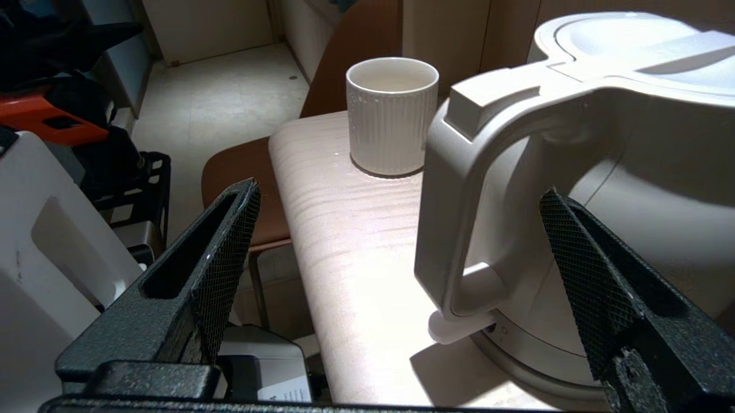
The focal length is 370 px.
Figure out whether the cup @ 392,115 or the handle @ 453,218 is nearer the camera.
The handle is closer to the camera.
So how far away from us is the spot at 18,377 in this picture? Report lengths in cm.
The depth is 33.6 centimetres.
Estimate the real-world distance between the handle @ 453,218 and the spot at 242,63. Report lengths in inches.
It's about 142.2 inches.
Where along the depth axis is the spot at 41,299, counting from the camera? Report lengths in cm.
Looks like 30.4 centimetres.
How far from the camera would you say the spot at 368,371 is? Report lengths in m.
Approximately 0.259 metres.
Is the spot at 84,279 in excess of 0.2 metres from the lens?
yes
